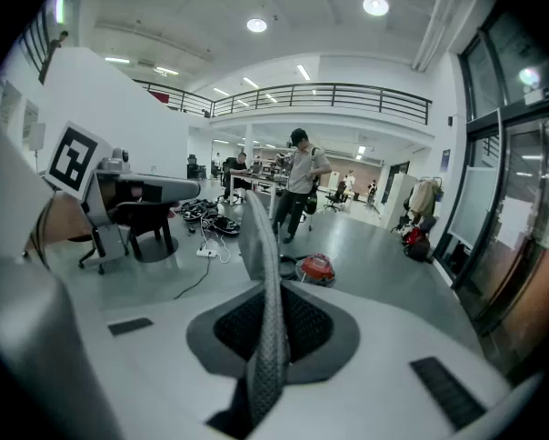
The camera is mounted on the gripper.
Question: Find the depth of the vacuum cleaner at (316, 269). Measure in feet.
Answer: 2.9

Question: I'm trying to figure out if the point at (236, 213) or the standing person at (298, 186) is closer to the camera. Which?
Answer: standing person at (298, 186)

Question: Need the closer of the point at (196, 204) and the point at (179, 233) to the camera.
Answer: point at (179, 233)

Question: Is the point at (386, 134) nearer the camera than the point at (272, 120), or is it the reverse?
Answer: point at (386, 134)

